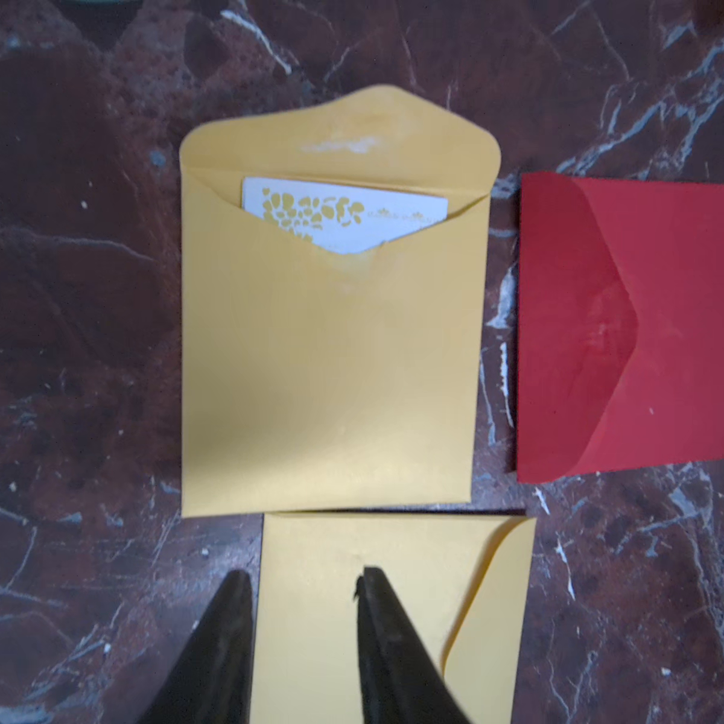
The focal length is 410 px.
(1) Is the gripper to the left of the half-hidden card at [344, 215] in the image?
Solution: yes
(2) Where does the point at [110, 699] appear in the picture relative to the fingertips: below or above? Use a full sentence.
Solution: The point at [110, 699] appears below the fingertips in the picture.
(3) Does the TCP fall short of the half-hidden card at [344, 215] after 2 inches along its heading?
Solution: yes
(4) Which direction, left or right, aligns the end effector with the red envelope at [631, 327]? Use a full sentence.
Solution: Horizontally, the red envelope at [631, 327] is offset from the gripper to the right.
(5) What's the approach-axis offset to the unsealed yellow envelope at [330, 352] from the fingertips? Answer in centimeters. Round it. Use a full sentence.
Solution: Along the gripper's pointing direction, the unsealed yellow envelope at [330, 352] lies ahead of the fingertips by 7 centimeters.
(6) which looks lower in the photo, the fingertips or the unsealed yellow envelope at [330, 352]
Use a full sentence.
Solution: In the photo, the fingertips appear lower than the unsealed yellow envelope at [330, 352].
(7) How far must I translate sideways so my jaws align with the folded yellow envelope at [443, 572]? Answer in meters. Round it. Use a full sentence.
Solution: Lining my fingers up with the folded yellow envelope at [443, 572] takes a sideways move of 0.06 meters right.
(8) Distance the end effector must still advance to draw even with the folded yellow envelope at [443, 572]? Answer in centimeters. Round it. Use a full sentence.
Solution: Along where the gripper points, the separation between its tips and the folded yellow envelope at [443, 572] is 5 centimeters.
